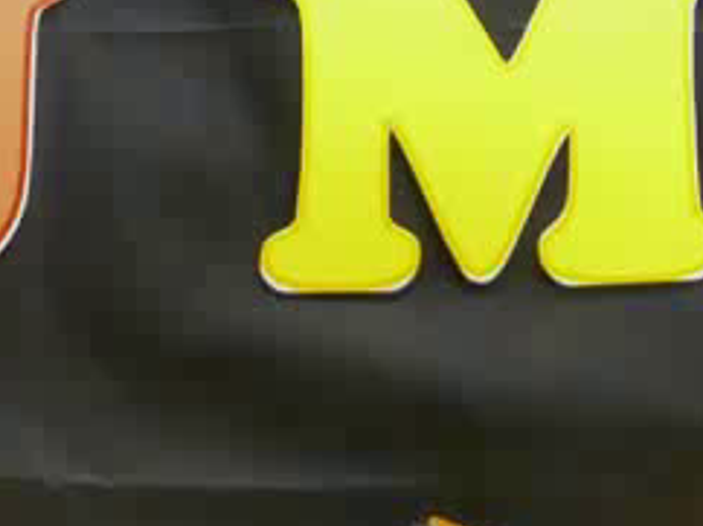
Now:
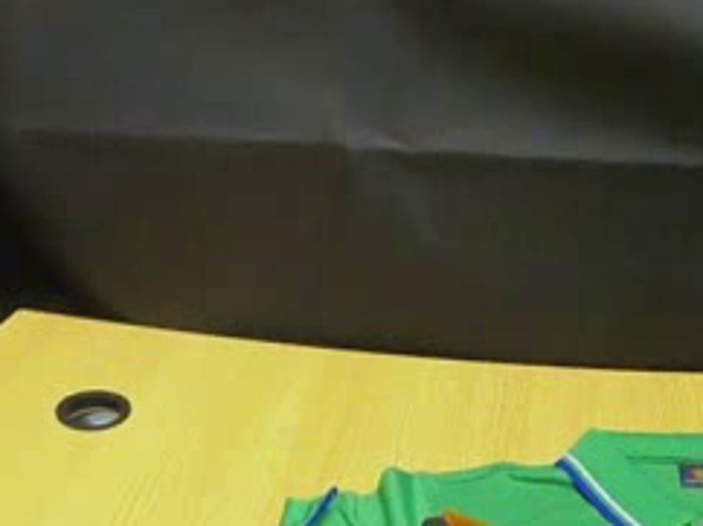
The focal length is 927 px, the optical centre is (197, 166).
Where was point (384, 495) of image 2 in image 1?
out of view
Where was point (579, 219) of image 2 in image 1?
out of view
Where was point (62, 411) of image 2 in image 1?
out of view
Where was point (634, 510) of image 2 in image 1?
out of view
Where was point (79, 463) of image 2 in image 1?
out of view
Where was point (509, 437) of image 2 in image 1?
out of view
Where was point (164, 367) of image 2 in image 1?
out of view
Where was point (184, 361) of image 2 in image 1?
out of view
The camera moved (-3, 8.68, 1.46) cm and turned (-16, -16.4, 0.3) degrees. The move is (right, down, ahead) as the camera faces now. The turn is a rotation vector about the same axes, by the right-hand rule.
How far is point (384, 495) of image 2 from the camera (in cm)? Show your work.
Match in image 1: out of view, so can't triangulate
Depth ≈ 50.4 cm
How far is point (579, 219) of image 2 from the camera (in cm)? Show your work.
Match in image 1: out of view, so can't triangulate
Depth ≈ 62.9 cm
